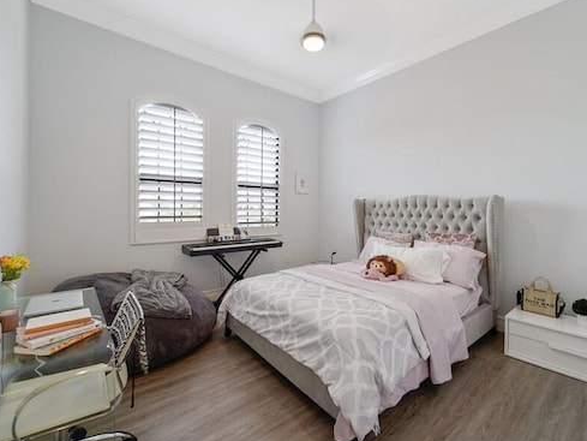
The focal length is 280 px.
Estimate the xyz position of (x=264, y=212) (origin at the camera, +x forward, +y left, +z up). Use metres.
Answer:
(4.49, 0.45, 0.14)

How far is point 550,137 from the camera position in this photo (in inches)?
102

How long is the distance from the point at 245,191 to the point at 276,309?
7.93ft

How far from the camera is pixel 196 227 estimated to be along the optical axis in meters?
3.78

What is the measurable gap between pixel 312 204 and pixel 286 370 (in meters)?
3.29

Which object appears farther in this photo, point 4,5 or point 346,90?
point 346,90

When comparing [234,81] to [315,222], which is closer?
[234,81]

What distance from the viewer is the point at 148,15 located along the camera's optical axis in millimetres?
3037

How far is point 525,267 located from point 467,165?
1.21 m

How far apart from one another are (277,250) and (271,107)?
2284 mm

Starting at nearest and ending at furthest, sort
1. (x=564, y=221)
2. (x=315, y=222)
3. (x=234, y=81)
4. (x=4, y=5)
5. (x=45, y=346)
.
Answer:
(x=45, y=346) → (x=4, y=5) → (x=564, y=221) → (x=234, y=81) → (x=315, y=222)

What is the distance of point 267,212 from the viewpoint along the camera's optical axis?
452 cm

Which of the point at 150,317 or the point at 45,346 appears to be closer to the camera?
the point at 45,346

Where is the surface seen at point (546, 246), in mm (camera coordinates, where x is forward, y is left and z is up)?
(2643, -2414, -245)

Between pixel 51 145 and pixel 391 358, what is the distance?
3579 mm

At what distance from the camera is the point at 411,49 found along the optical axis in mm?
3513

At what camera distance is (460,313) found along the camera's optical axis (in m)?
2.48

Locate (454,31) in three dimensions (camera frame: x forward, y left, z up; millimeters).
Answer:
(3135, -1862, 2179)

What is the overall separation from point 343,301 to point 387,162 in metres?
2.55

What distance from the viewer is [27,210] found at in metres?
2.71

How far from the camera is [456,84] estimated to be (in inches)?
127

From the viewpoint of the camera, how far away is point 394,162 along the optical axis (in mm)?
3920

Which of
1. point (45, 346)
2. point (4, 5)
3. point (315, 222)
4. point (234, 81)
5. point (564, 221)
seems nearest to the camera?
point (45, 346)
